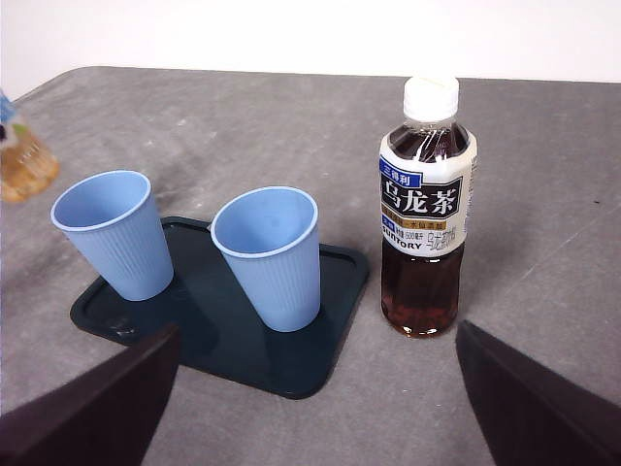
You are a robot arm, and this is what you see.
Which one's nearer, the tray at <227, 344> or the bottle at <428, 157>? The bottle
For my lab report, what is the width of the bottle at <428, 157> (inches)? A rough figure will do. ~2 inches
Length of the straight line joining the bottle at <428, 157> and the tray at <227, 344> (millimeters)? ~237 millimeters
